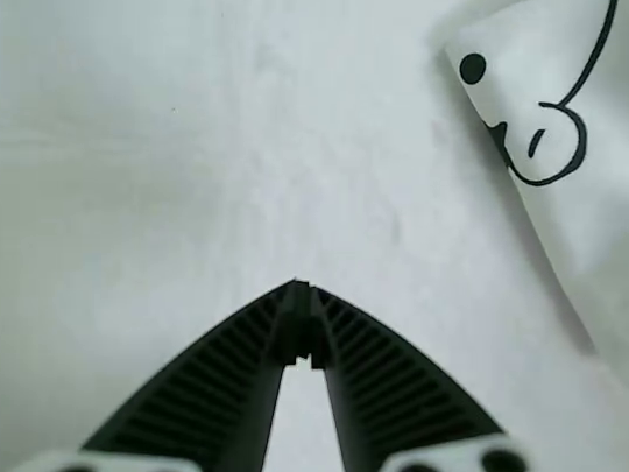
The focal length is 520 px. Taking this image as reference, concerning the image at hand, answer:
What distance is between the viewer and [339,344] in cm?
10.9

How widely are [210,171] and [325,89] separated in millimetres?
55

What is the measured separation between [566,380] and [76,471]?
17.2cm

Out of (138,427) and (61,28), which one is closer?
(138,427)

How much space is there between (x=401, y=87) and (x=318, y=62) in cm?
3.3

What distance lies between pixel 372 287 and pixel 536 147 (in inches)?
3.11

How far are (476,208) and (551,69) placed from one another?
0.057 meters

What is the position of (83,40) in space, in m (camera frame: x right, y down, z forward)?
(-0.091, -0.077, 0.210)

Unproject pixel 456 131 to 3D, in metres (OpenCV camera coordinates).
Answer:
(0.053, -0.039, 0.193)

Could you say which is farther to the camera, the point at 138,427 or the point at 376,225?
the point at 376,225

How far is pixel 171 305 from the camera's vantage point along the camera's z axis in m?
0.209

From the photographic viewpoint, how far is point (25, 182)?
0.705 ft

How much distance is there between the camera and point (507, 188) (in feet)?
0.626

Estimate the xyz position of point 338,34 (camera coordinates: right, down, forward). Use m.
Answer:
(0.009, -0.076, 0.197)

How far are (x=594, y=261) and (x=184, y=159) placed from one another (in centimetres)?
15.8

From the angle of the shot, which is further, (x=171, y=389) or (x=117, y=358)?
(x=117, y=358)

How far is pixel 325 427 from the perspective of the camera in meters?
0.203

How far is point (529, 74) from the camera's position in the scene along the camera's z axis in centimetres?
18.8

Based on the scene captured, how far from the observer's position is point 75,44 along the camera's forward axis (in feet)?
0.692

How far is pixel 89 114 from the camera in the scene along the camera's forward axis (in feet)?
0.692

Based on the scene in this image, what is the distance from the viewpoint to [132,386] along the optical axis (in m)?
0.212
